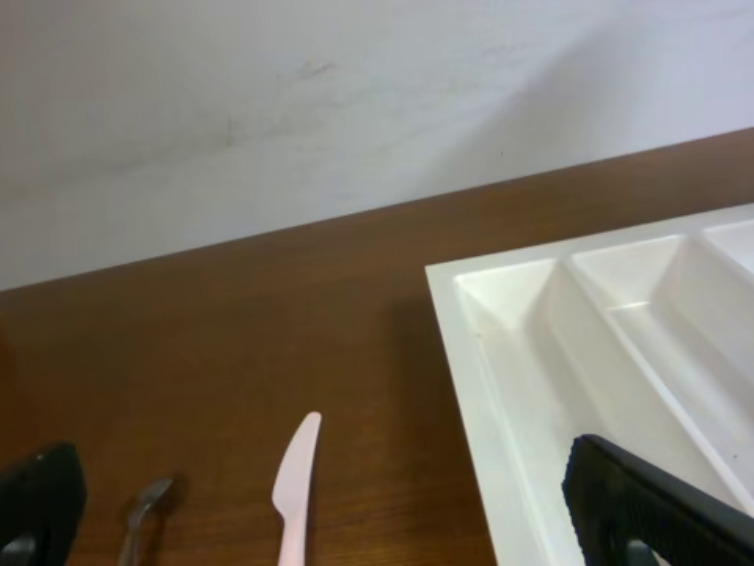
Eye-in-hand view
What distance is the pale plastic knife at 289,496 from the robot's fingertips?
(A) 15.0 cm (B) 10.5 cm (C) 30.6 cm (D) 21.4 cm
D

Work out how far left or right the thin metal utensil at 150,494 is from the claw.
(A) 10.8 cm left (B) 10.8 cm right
A

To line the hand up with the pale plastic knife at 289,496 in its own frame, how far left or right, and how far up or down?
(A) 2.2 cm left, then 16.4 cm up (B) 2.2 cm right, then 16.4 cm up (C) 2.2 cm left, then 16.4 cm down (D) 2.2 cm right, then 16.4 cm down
C

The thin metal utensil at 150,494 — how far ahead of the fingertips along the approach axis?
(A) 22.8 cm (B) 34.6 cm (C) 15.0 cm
C

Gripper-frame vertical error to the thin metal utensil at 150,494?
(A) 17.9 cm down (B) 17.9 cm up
A

